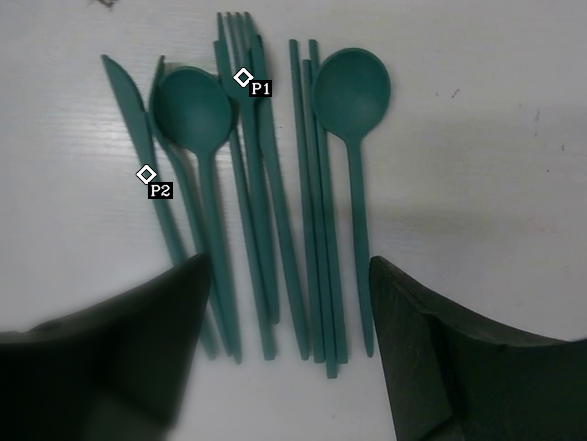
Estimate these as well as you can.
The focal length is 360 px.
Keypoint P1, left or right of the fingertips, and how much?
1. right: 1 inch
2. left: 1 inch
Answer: 2. left: 1 inch
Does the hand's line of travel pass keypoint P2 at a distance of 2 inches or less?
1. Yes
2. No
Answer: 2. No
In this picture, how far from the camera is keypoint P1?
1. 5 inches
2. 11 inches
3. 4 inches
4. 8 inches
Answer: 4. 8 inches
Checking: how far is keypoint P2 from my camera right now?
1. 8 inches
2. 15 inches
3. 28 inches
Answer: 1. 8 inches
